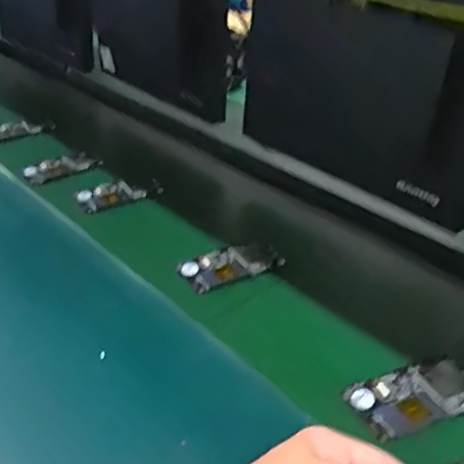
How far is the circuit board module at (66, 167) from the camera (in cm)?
94.8
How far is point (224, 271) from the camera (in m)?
0.722
